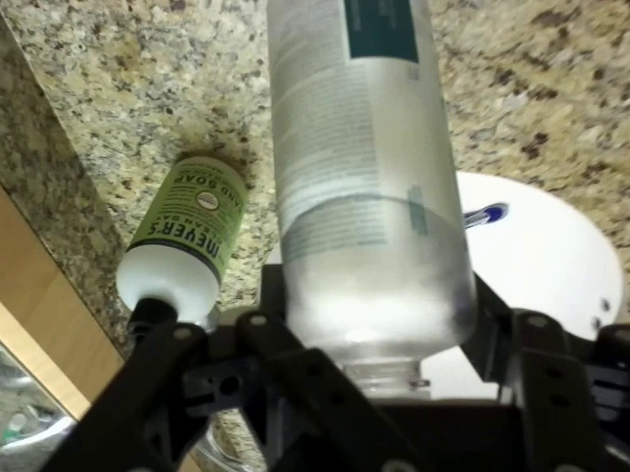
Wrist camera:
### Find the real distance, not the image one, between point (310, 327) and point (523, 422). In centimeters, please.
5.7 centimetres

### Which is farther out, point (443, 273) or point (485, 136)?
point (485, 136)

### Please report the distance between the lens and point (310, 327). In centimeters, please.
12.8 centimetres

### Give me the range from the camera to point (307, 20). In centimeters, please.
15.7 centimetres

